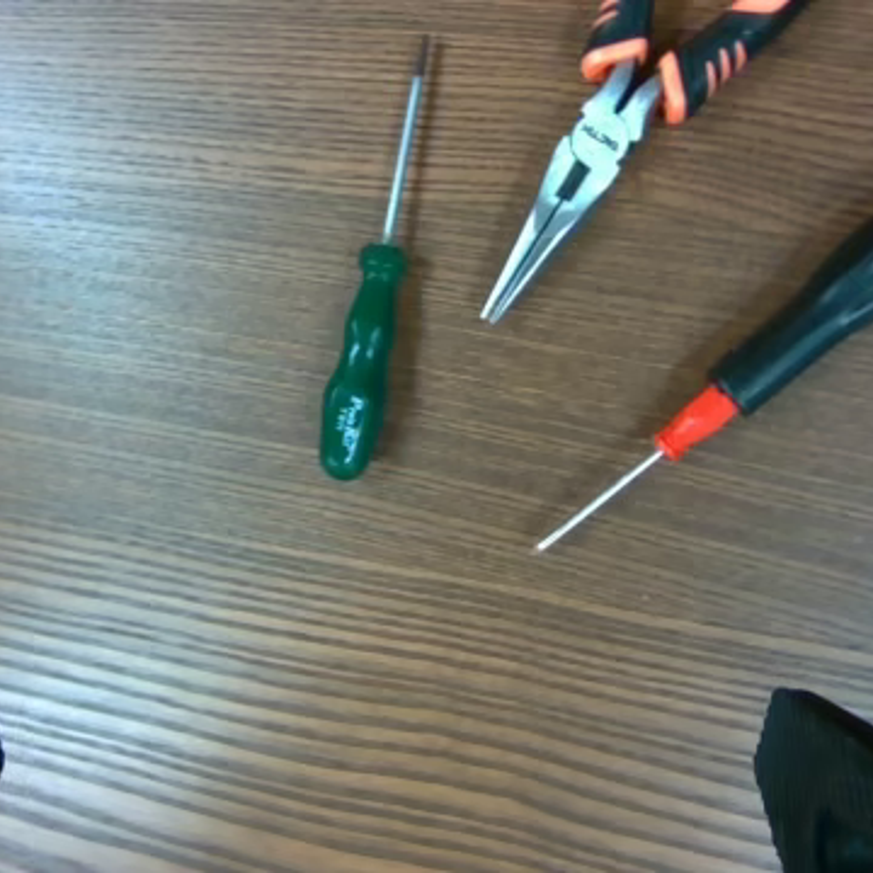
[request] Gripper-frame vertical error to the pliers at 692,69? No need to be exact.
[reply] up 73mm
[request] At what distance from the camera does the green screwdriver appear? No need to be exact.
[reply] 241mm
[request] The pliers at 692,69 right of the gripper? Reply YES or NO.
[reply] YES
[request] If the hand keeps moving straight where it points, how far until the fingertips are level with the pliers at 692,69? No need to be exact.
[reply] 165mm
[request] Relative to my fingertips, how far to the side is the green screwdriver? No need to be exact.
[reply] left 6mm
